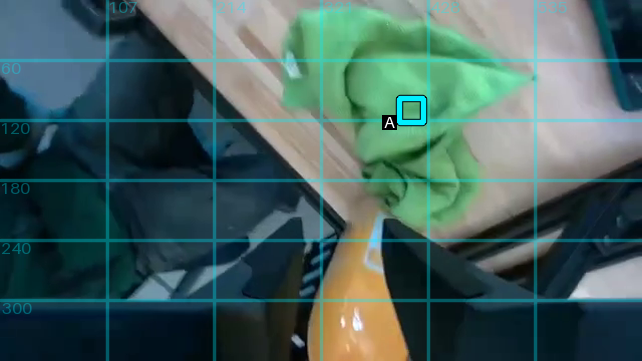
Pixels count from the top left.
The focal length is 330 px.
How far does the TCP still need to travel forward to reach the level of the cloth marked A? ~0.175 meters.
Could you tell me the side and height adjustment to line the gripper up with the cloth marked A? Right 0.065 meters / up 0.013 meters.
